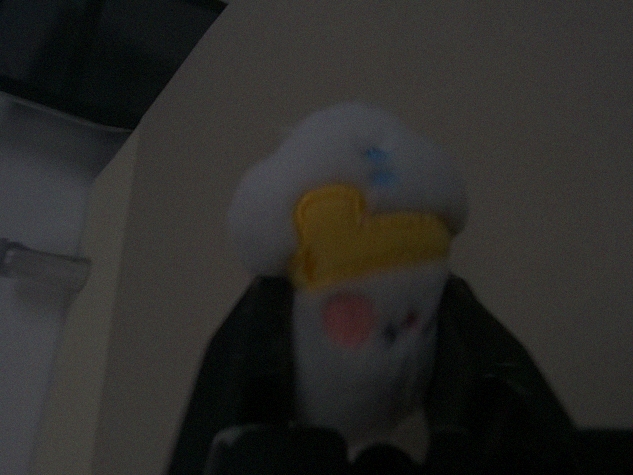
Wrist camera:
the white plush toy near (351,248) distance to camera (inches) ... 3
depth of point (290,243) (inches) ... 3
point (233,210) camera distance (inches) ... 3
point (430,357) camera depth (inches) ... 3
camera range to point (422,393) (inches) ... 3
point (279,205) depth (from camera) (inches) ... 3
